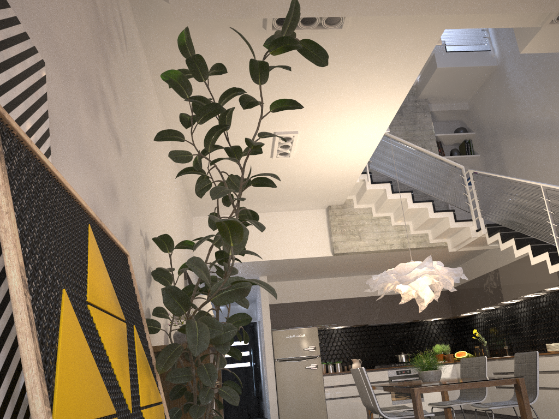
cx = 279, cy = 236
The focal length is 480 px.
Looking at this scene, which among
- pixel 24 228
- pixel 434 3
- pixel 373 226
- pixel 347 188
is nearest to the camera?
pixel 24 228

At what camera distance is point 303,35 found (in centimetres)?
395

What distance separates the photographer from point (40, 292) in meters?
1.13

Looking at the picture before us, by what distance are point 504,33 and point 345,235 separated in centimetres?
408

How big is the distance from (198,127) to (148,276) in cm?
225

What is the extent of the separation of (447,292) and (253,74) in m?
7.98

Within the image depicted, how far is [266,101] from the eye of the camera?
15.9ft

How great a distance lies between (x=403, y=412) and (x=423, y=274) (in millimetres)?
1373

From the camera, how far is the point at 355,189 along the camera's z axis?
25.6 ft

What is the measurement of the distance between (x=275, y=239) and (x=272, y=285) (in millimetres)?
1932

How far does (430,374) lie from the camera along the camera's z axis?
4936 mm

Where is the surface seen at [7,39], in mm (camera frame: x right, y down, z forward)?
(-765, -553, 1359)

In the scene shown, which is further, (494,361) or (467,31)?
(467,31)

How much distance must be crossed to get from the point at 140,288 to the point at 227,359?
9207mm

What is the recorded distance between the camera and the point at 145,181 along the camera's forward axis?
3.62m

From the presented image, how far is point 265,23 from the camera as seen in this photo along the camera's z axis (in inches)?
148

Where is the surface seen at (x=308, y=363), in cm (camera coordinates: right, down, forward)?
(51, 226, 856)

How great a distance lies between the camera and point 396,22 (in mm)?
3888

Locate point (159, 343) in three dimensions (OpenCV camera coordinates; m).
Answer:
(-0.94, 0.84, 3.76)

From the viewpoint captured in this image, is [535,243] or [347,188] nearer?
[535,243]

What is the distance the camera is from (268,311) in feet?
29.0

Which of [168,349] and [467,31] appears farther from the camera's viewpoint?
[467,31]

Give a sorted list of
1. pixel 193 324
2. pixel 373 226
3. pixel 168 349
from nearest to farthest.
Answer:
pixel 193 324 → pixel 168 349 → pixel 373 226
